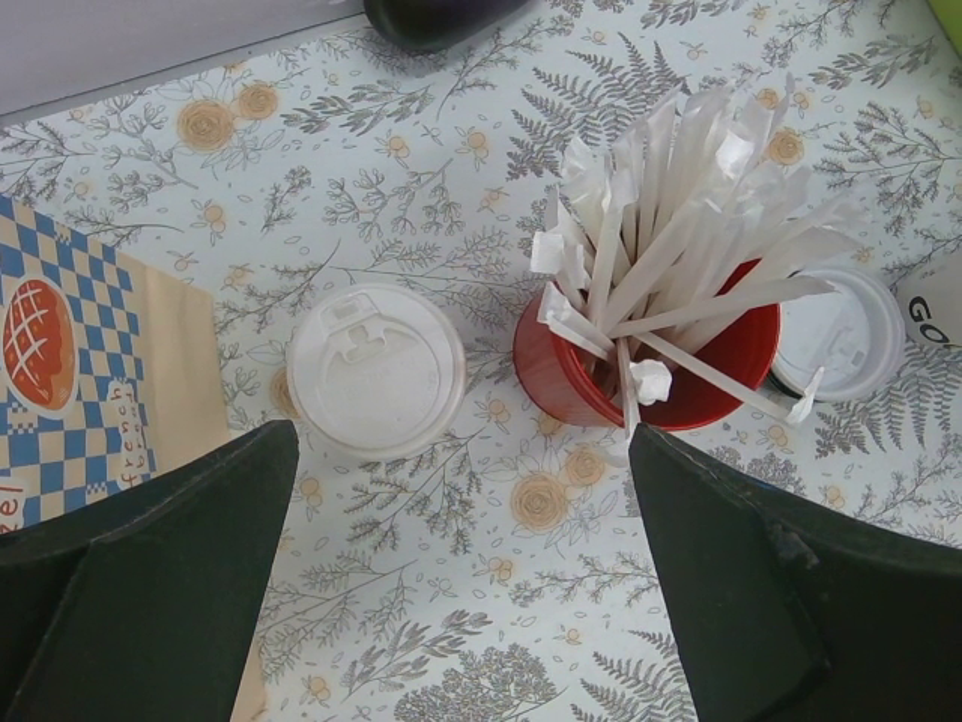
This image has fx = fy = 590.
If grasping right here misses the red cup, was the gripper too far to the right or left in the camera view?
Answer: Left
Tap the red cup on its side nearest the white lid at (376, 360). Does it scoot right or left as the camera sees it?
Answer: Right
Camera's-eye view: which sideways move, right or left, would risk hitting the white lid?
Answer: Left
